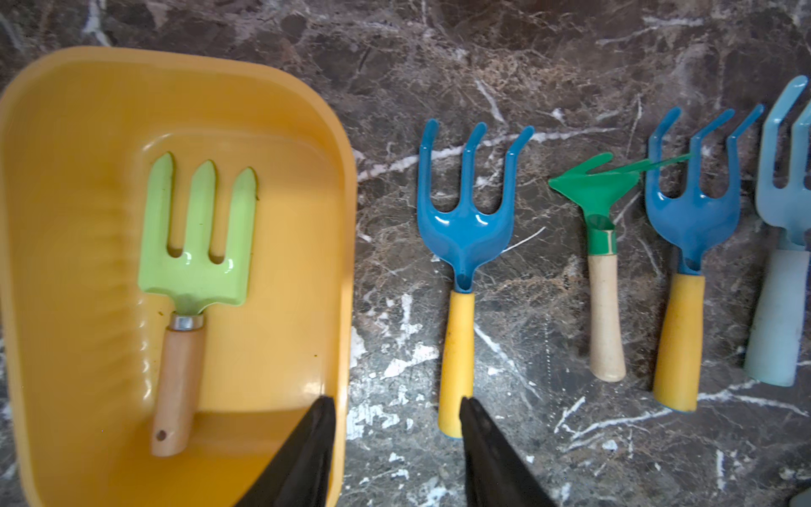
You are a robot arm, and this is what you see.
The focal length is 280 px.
The pale green hand fork located at [198, 282] is the target. Which way does the blue fork located at [466, 236] have to move in the image to reach it, right or left?
[A] left [B] right
Answer: [A]
On which side of the gripper's jaws does the shallow yellow plastic storage box located at [97, 110] appear in the photo, left or right?
[A] right [B] left
Answer: [B]
Assuming the blue fork located at [466, 236] stays put, should the shallow yellow plastic storage box located at [97, 110] be carried down or up in the picture to reach it?
[A] up [B] down
Answer: [B]
If we drive the gripper forward 200 millimetres, do the fingertips stop short of the point where they'd be even with the blue fork located at [466, 236]?
[A] No [B] Yes
Answer: [A]
would the gripper's fingertips end up short of the pale green hand fork located at [198, 282] after going 130 millimetres forward?
[A] No [B] Yes
Answer: [A]
